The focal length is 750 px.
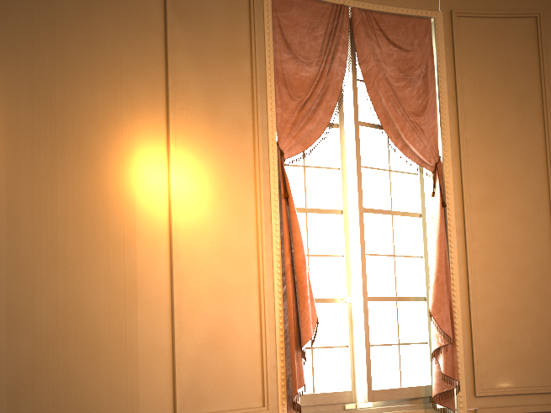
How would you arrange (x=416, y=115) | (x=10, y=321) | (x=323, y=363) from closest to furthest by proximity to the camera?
(x=10, y=321)
(x=323, y=363)
(x=416, y=115)

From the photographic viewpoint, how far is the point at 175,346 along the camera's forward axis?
4056 mm

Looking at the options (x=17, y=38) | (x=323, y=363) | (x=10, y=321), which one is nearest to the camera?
(x=10, y=321)

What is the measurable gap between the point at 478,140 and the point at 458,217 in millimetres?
593

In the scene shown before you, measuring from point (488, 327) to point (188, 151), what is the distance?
8.05ft

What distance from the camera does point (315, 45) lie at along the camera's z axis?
5.18 metres

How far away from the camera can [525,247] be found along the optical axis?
17.4ft

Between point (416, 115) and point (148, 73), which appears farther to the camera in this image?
point (416, 115)

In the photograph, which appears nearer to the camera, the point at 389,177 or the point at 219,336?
the point at 219,336

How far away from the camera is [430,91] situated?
5415mm

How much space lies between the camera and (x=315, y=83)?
16.5ft

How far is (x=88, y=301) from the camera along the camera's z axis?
12.0 ft

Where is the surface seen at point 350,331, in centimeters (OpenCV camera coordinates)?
(52, 87, 509)

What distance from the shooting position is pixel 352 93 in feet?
17.4

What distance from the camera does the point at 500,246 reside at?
17.4 ft

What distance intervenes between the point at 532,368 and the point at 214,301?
94.7 inches

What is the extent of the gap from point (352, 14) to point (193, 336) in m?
2.59

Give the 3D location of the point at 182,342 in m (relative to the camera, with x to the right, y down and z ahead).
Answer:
(-0.52, 0.76, 4.13)

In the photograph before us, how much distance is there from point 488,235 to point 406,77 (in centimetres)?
127

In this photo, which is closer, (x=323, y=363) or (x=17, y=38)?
(x=17, y=38)

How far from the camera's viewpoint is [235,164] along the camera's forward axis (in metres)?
4.62

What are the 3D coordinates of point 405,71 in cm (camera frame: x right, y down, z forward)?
(93, -95, 537)

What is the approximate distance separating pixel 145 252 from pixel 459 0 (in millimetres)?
3155
